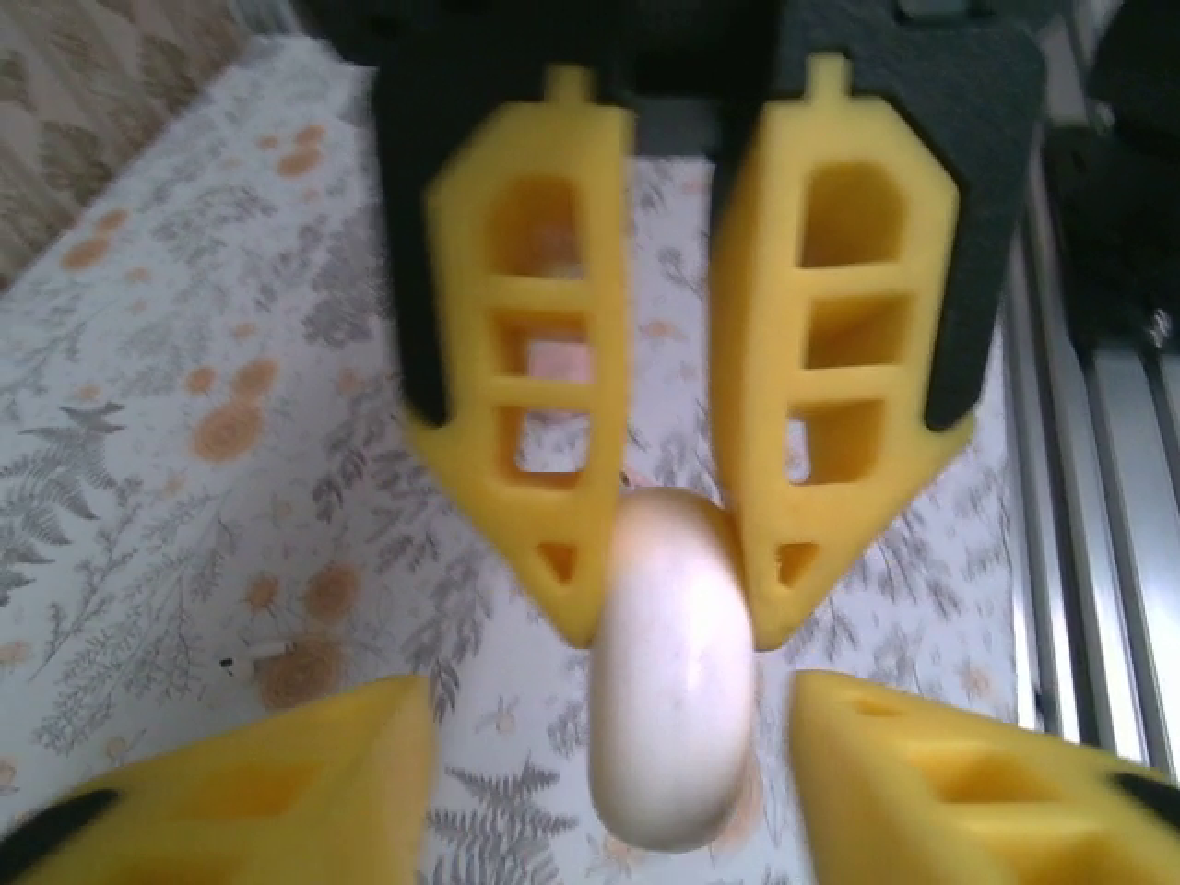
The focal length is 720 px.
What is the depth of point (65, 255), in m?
0.570
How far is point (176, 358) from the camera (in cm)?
47.9
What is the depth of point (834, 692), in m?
0.082
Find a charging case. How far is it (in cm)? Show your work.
Location: (673, 712)
Edge pixels: (590, 669), (755, 669)
Span in pixels = 755 - 590 = 165 px
Real span ~ 1.9 cm
Depth = focal length * real span / span in pixels = 720 * 1.9 / 165 = 8.3 cm
